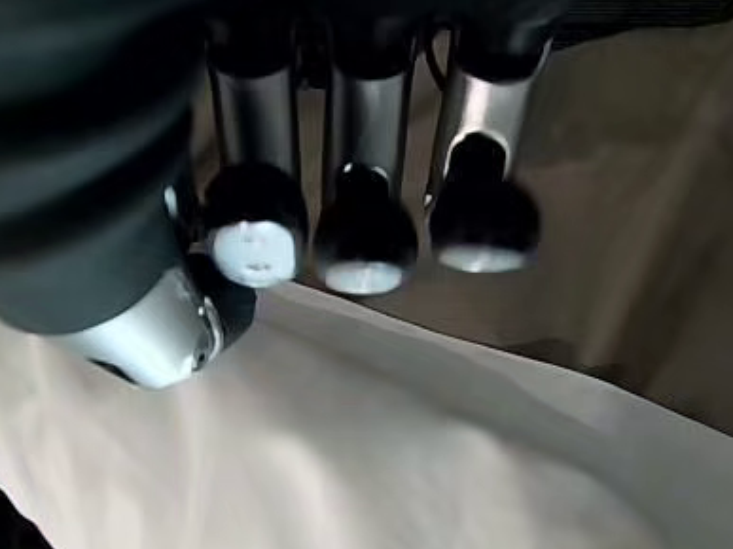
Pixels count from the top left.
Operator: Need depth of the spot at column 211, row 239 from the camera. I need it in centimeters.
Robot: 9.4cm.
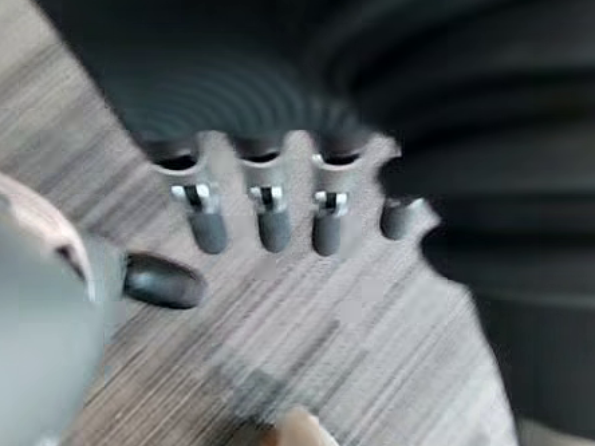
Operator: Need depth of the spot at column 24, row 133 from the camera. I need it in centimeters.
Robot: 52.6cm.
